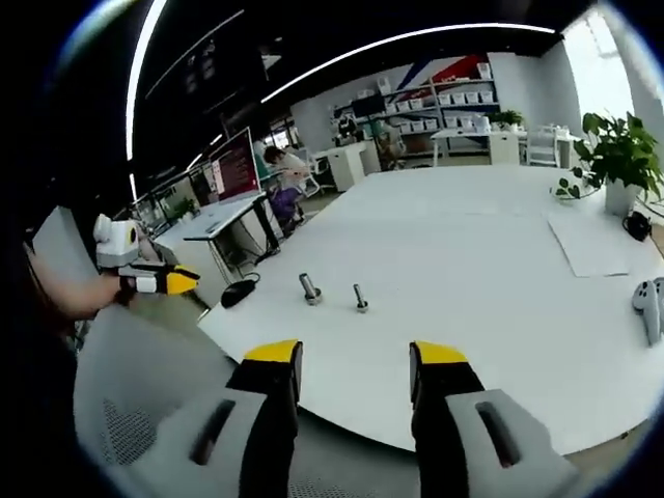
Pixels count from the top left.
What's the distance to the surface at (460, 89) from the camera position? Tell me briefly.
The surface at (460, 89) is at a depth of 159.8 inches.
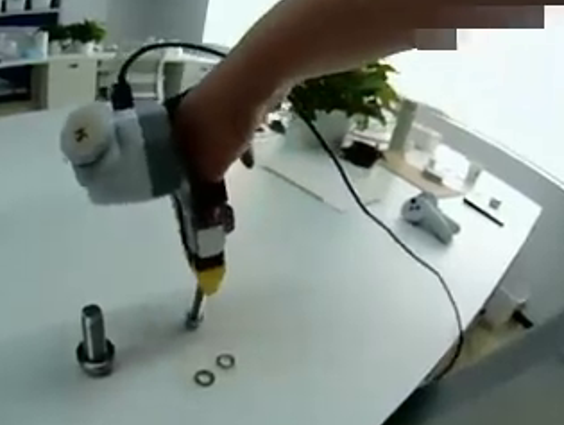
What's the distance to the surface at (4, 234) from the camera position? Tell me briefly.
The surface at (4, 234) is at a depth of 16.6 inches.
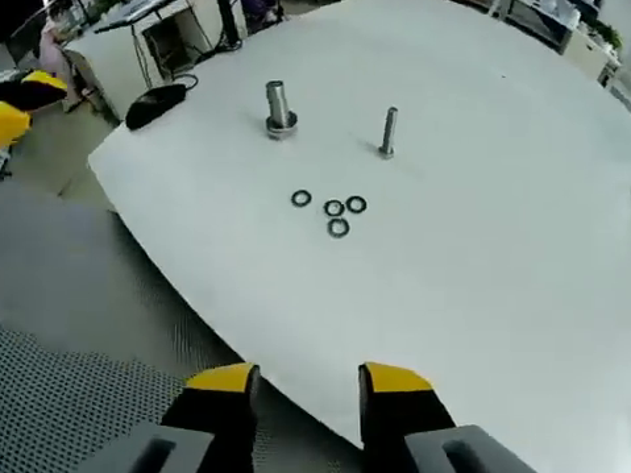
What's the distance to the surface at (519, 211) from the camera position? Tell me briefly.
The surface at (519, 211) is at a depth of 9.6 inches.
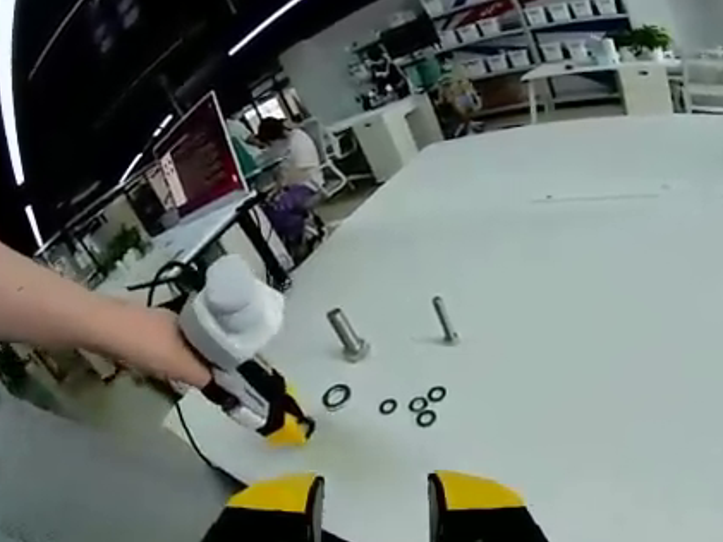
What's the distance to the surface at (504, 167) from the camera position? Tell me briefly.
The surface at (504, 167) is at a depth of 30.4 inches.
